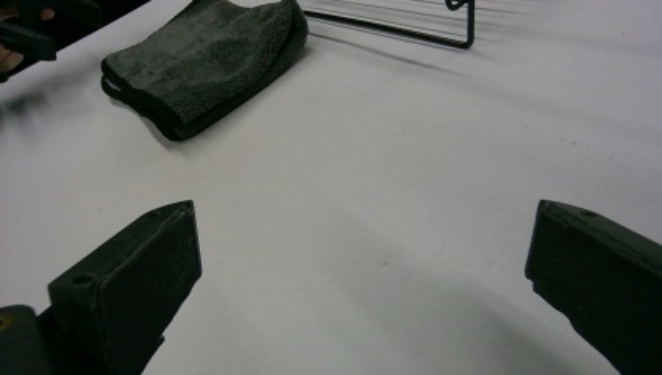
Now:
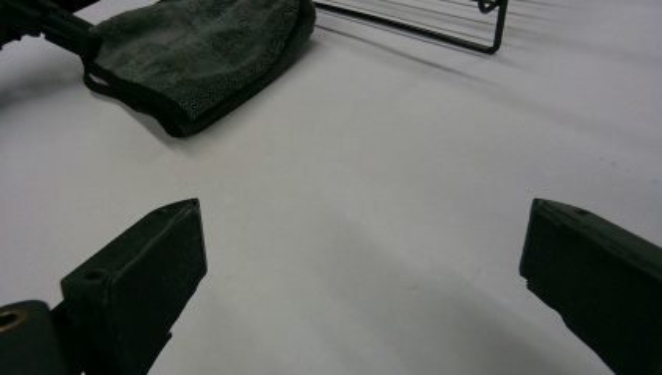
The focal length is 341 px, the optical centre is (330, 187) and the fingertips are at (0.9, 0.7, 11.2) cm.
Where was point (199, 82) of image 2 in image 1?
[193, 89]
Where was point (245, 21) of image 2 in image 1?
[244, 32]
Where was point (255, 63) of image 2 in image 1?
[247, 72]
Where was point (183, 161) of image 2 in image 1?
[181, 163]
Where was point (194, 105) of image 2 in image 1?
[187, 111]
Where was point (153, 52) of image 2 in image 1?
[162, 61]
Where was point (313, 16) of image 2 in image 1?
[304, 30]
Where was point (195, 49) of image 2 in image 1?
[196, 57]
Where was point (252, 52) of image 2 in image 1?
[245, 61]
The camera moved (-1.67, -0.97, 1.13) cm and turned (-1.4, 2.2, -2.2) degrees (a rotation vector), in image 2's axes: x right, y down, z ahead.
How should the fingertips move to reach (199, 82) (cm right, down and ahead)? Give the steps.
Same point in image 1: (193, 89)
Lens distortion: small
Corrected for the turn = (193, 89) rotated by (1.4, -2.2, 2.2) degrees = (181, 73)
Disparity in x = 181 - 199 = -18 px
Pixels from centre = 181 - 330 = -149 px
Depth = (focal length * move right - pixels from centre * move ahead) / disparity = (341 * (-1.67) - (-149) * 1.13) / (-18) = (-569.47 - (-168.37)) / (-18) = -401.1 / (-18) = 22.3 cm
Right of the camera = (x - centre x) * depth / focal length = (199 - 330) * 22.3 / 341 = -8.6 cm
Down from the camera = (y - centre y) * depth / focal length = (82 - 187) * 22.3 / 341 = -6.9 cm
Offset = (right, down, depth) - fingertips = (-8.6, -6.9, 22.3) - (0.9, 0.7, 11.2) = (-9.5, -7.6, 11.1) cm
Between the fingers? no
